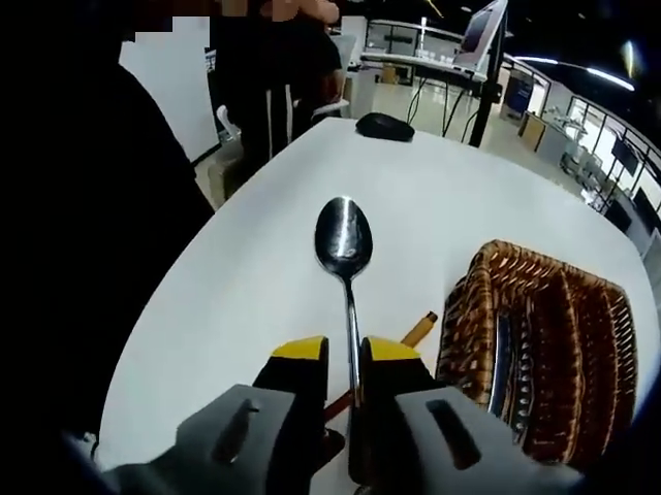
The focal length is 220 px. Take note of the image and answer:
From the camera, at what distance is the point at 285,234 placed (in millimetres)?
178

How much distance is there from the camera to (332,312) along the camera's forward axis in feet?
0.441

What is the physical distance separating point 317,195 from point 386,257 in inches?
3.79

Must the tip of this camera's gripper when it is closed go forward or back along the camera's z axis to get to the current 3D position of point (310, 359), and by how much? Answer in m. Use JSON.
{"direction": "back", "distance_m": 0.041}

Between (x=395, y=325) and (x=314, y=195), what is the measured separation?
14.5 centimetres

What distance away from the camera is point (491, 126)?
3614 millimetres

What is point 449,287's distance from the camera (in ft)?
0.496

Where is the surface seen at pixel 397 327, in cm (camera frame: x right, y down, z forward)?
(3.5, 5.6, 12.9)

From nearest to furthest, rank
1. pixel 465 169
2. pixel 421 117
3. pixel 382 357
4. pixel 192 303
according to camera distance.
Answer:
pixel 382 357 < pixel 192 303 < pixel 465 169 < pixel 421 117

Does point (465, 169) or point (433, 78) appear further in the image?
point (433, 78)

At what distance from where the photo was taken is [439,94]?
15.341 ft

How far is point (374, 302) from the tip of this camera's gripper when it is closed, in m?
0.021

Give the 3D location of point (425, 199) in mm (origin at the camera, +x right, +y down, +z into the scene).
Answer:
(89, -44, 220)

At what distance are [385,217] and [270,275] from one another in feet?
0.375

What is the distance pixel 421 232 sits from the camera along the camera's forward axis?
187 mm

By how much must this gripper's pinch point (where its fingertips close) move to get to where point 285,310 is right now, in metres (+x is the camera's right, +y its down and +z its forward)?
(-0.048, -0.009, 0.005)

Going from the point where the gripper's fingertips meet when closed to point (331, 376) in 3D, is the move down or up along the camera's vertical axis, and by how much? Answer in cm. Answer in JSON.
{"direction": "down", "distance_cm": 2.3}

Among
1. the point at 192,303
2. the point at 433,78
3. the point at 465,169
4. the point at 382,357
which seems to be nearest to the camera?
the point at 382,357

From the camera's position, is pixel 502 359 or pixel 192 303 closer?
pixel 502 359

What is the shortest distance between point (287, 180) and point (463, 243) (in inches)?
7.68

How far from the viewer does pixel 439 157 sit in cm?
29.6

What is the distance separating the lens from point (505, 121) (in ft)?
14.504

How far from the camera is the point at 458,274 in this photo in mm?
160

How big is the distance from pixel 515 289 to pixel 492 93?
1.887 feet

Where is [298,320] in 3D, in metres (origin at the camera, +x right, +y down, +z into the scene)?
(-0.028, 0.051, 0.129)

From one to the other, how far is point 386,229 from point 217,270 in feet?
0.478
